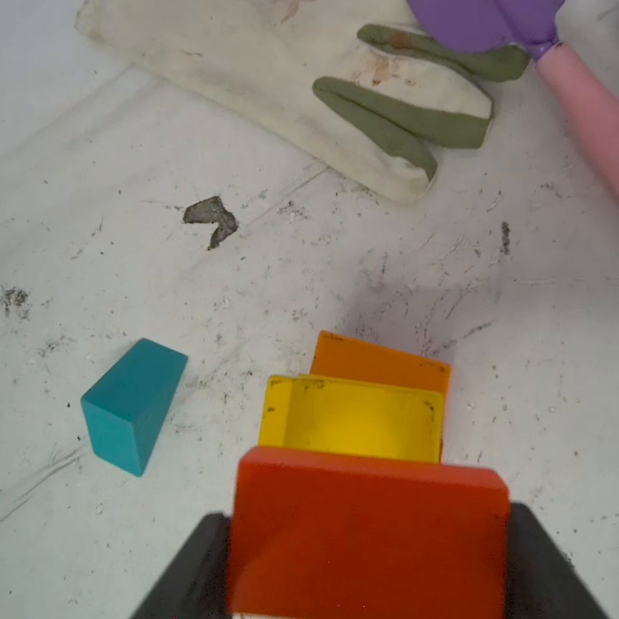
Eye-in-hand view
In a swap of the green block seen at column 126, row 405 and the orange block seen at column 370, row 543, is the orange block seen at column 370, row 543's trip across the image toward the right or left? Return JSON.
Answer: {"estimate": "left"}
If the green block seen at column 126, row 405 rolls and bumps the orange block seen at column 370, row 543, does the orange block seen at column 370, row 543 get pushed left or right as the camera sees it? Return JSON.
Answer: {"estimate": "right"}
